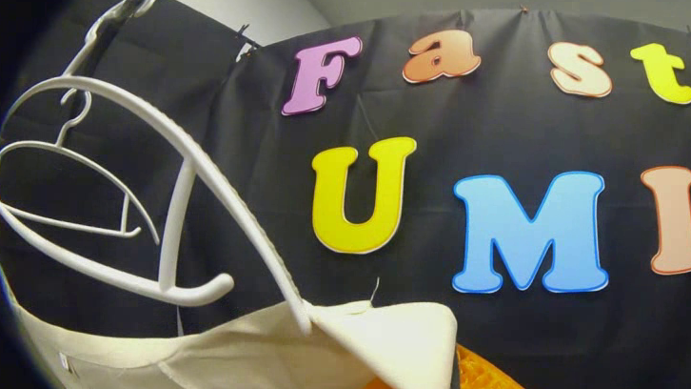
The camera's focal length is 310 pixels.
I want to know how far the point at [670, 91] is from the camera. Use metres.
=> 0.450m
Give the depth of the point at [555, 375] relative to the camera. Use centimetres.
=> 44.6cm
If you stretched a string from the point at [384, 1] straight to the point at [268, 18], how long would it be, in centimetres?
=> 106.5cm
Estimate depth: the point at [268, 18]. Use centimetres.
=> 179.2cm
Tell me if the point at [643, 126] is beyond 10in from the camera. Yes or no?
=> yes
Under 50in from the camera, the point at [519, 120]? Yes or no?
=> yes
